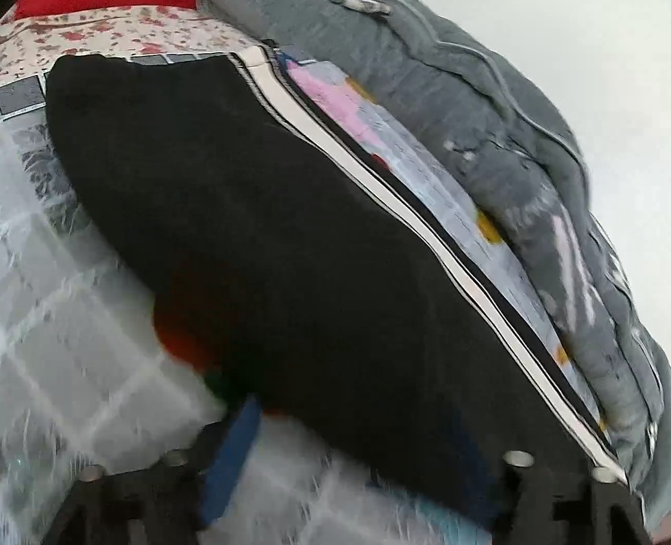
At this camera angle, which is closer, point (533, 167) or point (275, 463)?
point (275, 463)

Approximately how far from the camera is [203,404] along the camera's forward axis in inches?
3.87

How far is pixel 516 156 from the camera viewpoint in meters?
0.36

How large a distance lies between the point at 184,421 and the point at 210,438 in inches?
0.75

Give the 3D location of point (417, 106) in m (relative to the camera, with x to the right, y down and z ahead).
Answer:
(0.106, -0.227, 0.380)

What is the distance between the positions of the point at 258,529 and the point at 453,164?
422mm

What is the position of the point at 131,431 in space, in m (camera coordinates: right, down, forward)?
(-0.067, 0.048, 0.077)

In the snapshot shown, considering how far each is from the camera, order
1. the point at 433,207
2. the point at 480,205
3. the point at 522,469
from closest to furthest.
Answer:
1. the point at 522,469
2. the point at 433,207
3. the point at 480,205

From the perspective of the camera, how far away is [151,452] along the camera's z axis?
0.256 feet

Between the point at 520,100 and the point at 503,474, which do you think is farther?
the point at 520,100

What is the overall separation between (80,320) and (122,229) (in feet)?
0.12

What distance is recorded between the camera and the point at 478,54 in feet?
1.11

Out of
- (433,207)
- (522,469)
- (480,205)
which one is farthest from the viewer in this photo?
(480,205)

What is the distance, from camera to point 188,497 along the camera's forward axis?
0.177 feet

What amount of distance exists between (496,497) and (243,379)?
8.8 centimetres

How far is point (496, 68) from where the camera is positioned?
34.5 centimetres

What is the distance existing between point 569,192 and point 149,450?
500 mm

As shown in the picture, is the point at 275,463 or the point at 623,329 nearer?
the point at 275,463

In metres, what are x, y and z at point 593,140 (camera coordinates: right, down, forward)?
(0.558, -0.319, 0.488)

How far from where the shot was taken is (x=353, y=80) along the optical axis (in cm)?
35.6

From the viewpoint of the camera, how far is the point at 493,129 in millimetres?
372

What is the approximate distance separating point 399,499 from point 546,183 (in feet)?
1.37

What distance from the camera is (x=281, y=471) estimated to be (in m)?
0.10
